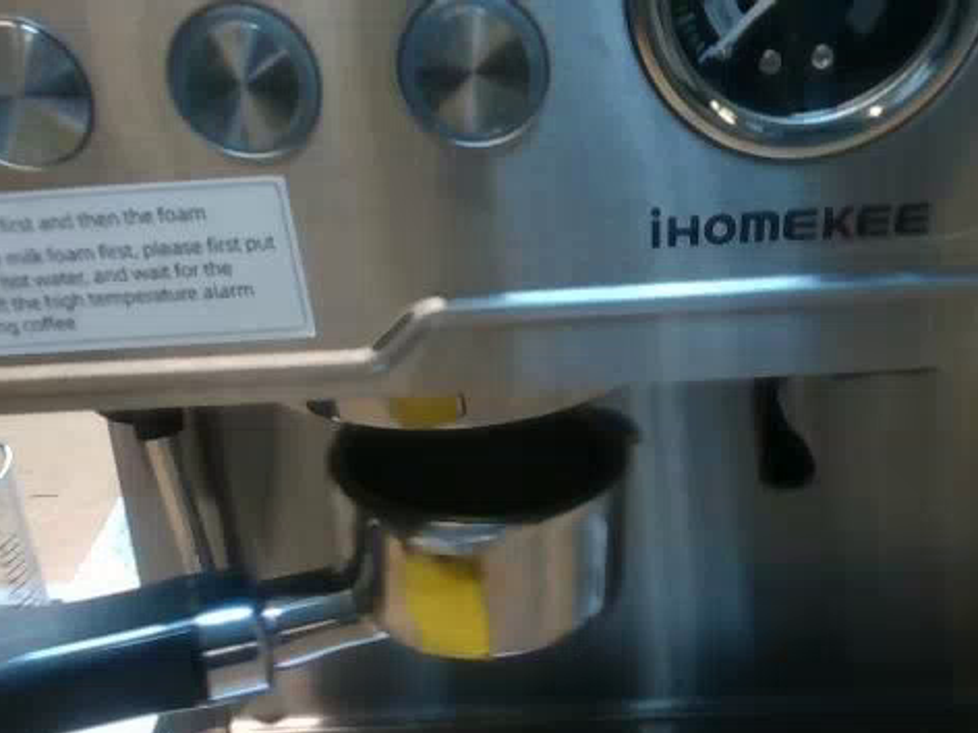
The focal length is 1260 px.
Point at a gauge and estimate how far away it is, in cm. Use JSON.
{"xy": [778, 77], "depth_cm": 17.2}
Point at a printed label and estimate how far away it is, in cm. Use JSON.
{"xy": [160, 264], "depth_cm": 18.2}
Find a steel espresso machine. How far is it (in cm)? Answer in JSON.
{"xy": [487, 404], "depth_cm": 21.2}
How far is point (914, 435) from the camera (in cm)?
32.9
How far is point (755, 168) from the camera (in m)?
0.176
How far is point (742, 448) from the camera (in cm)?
33.1
